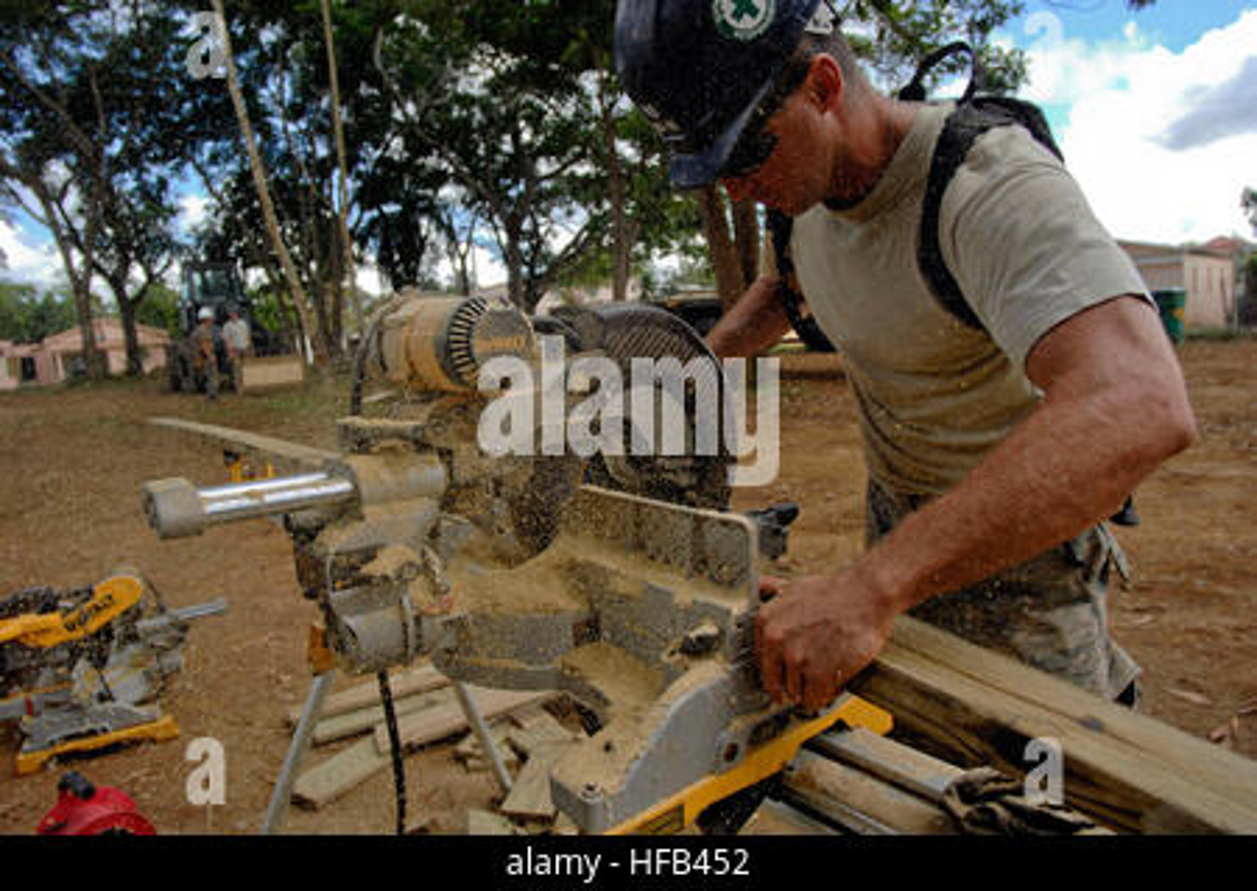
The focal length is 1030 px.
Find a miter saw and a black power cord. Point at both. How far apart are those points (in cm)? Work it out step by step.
Miter saw: pixel (537, 562), depth ≈ 120.5 cm
Black power cord: pixel (395, 747), depth ≈ 138.5 cm
Offset in the image plane ≈ 34.0 cm
Depth offset = 138.5 - 120.5 = 18.0 cm
Distance = √(offset in the image plane² + depth offset²) = √(34.0² + 18.0²) = 38.5 cm
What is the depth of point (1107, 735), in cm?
86.7
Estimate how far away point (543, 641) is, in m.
1.114
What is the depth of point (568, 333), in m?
1.326
